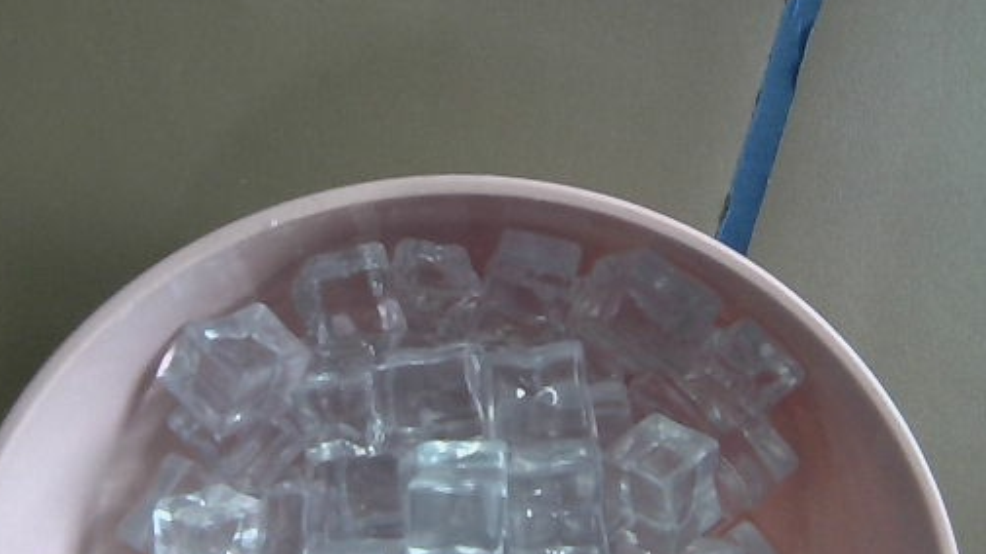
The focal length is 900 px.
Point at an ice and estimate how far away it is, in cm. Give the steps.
Pixel: (231, 369)
Edges: (188, 412), (278, 322)
Size in pixels = √((278 − 188)² + (412 − 322)²) = 127 px
Actual size ≈ 2.8 cm
Depth = focal length × actual size ÷ size in pixels = 900 × 2.8 ÷ 127 = 19.8 cm
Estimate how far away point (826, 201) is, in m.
0.270
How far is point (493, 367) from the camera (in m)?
0.213
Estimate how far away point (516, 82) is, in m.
0.264
